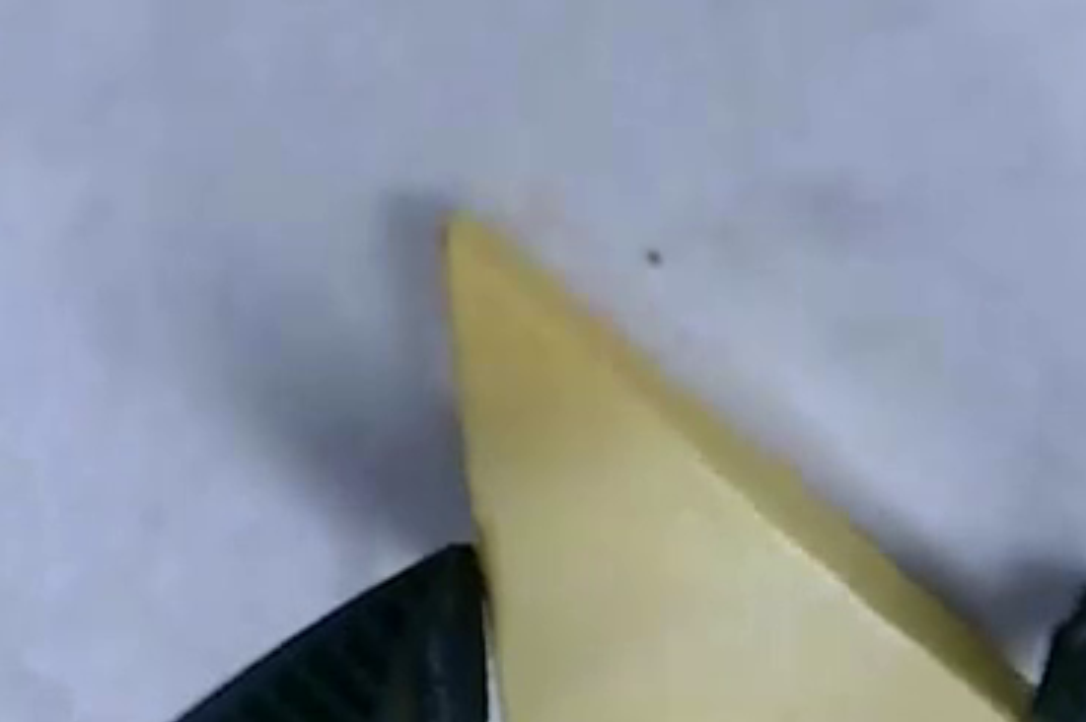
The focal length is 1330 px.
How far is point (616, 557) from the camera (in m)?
0.118
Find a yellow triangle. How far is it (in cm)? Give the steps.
Position in the image: (750, 714)
Endpoints: (494, 645), (916, 588)
Span in the image = √((916 − 494)² + (645 − 588)²) = 426 px
True span ≈ 3.9 cm
Distance from the camera = focal length × true span ÷ span in the image = 1330 × 3.9 ÷ 426 = 12.2 cm
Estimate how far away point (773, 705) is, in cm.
12.3
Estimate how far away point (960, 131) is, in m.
0.106
